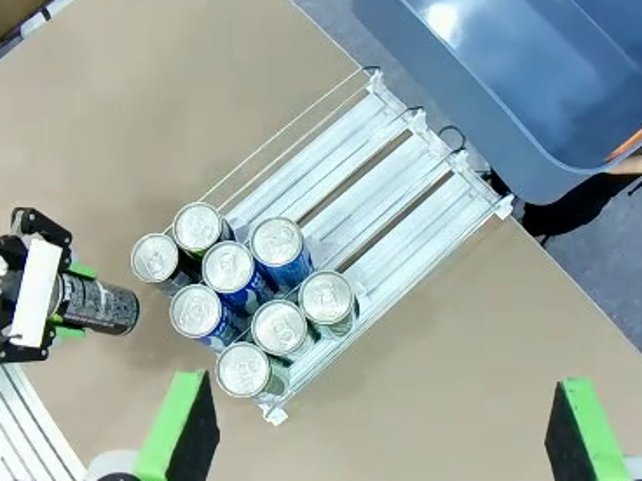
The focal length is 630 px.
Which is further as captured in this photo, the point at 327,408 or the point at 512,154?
the point at 327,408

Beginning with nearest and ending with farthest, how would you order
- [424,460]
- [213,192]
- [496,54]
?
[496,54] < [424,460] < [213,192]

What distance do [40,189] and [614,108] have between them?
71.5 cm

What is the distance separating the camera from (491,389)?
68.5 cm

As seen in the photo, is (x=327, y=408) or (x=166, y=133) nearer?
(x=327, y=408)

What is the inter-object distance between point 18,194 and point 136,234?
20.0 centimetres

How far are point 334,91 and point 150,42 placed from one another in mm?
283

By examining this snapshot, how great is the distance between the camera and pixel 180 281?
664 millimetres

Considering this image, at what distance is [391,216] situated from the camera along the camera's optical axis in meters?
0.745

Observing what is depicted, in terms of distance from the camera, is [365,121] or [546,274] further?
[365,121]

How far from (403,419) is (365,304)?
0.140 metres

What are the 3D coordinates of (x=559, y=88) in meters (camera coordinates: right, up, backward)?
(0.211, 0.136, -0.521)

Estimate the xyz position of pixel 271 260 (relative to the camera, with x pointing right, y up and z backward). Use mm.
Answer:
(-48, -19, -603)

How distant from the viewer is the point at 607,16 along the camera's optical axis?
0.512 meters

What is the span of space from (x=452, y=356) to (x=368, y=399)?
0.354 feet

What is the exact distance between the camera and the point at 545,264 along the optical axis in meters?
0.720

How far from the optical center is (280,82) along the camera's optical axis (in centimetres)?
81.6

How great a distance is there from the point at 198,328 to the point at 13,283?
0.211 meters

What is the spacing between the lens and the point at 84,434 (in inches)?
27.99

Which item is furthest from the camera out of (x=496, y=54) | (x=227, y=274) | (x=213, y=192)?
(x=213, y=192)

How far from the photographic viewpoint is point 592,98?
51.5 centimetres

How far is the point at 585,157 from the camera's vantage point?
0.498 meters

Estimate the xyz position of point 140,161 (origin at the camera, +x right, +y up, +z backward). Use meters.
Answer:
(-0.239, 0.103, -0.803)
